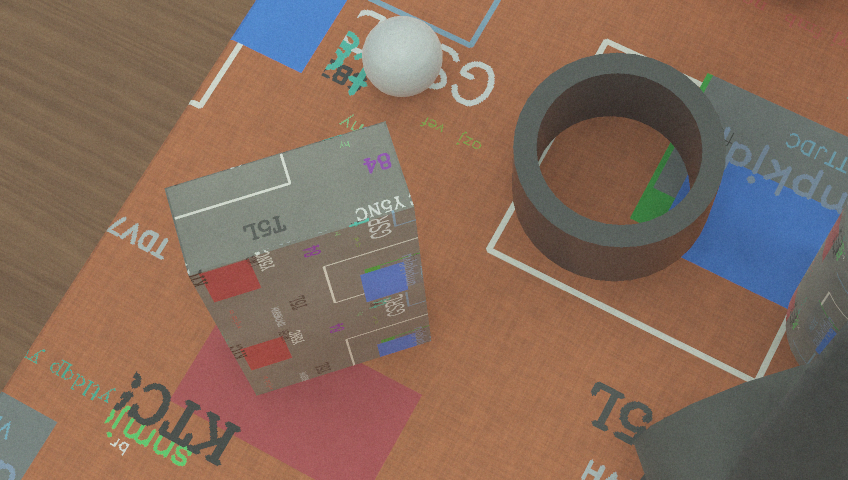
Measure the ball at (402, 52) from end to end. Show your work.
Actual size ≈ 3.9 cm
Opposite edges: (402, 16), (402, 96)
Size in pixels = 96 − 16 = 80 px
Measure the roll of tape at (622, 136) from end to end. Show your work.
Actual size ≈ 10.7 cm
Opposite edges: (587, 277), (642, 56)
Size in pixels = √((642 − 587)² + (277 − 56)²) = 228 px
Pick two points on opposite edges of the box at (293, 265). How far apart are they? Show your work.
Actual size ≈ 8.6 cm
Opposite edges: (200, 294), (416, 229)
Size in pixels = √((416 − 200)² + (294 − 229)²) = 226 px
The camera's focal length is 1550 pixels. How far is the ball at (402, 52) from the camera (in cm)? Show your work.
Distance from the camera = focal length × actual size / size in pixels = 1550 × 3.9 / 80 = 75.6 cm
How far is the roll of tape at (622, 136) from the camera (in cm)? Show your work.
Distance from the camera = focal length × actual size / size in pixels = 1550 × 10.7 / 228 = 72.7 cm
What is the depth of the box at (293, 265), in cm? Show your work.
Distance from the camera = focal length × actual size / size in pixels = 1550 × 8.6 / 226 = 59.0 cm
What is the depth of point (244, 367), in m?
0.681
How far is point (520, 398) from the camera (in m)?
0.721
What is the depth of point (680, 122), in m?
0.735
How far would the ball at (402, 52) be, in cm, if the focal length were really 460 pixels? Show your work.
Distance from the camera = focal length × actual size / size in pixels = 460 × 3.9 / 80 = 22.4 cm
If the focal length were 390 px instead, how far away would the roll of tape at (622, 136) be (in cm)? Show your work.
Distance from the camera = focal length × actual size / size in pixels = 390 × 10.7 / 228 = 18.3 cm
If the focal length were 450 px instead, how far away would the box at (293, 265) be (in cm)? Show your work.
Distance from the camera = focal length × actual size / size in pixels = 450 × 8.6 / 226 = 17.1 cm
